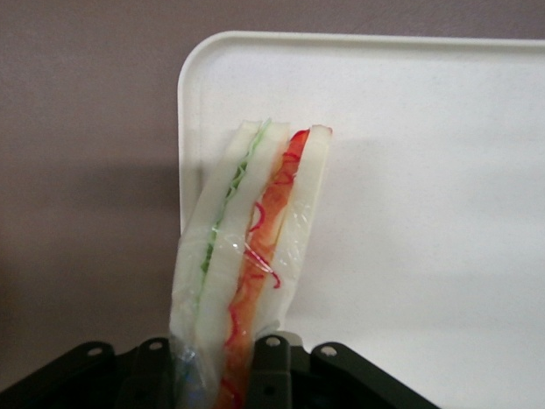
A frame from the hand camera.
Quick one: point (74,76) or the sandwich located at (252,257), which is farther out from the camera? Point (74,76)
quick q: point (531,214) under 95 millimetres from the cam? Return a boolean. False
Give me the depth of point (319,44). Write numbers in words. Two hundred five millimetres
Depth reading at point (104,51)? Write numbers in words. Two hundred nineteen millimetres
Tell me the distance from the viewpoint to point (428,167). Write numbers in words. Two hundred sixteen millimetres
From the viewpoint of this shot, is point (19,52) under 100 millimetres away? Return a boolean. False
